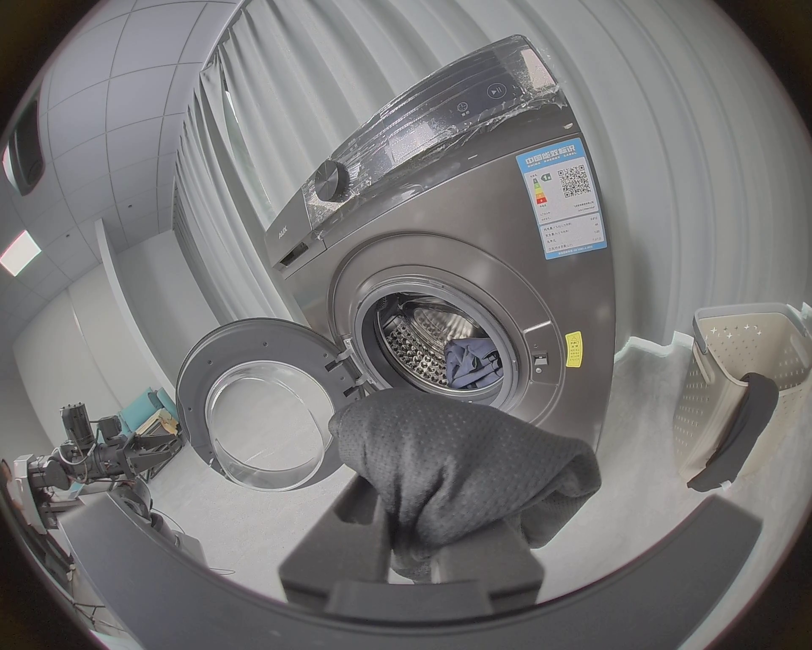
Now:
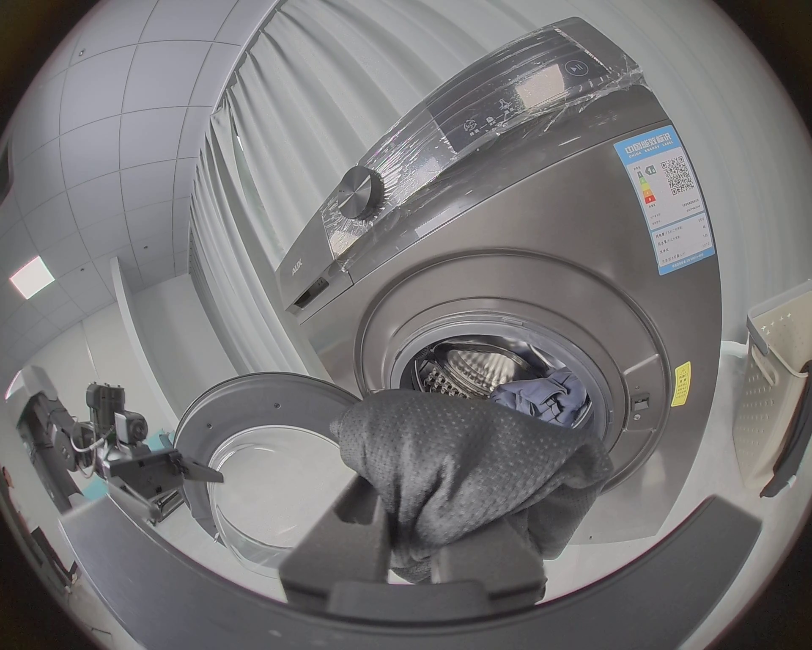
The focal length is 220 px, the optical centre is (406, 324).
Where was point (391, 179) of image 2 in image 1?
[353, 173]
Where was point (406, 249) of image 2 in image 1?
[363, 226]
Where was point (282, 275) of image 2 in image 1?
[270, 236]
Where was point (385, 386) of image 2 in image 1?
[351, 332]
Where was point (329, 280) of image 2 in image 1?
[308, 245]
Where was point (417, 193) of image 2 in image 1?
[371, 186]
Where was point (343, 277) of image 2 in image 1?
[319, 243]
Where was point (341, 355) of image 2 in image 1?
[317, 306]
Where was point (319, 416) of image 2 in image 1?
[301, 353]
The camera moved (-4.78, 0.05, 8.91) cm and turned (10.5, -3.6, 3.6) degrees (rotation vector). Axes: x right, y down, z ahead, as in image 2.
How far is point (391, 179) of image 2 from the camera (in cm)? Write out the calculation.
Same point in image 1: (353, 173)
Lens distortion: too large to triangulate
Depth by eye ≈ 19.7 cm
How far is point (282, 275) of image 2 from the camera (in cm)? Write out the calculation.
Same point in image 1: (270, 236)
Lens distortion: too large to triangulate
Depth by eye ≈ 39.1 cm
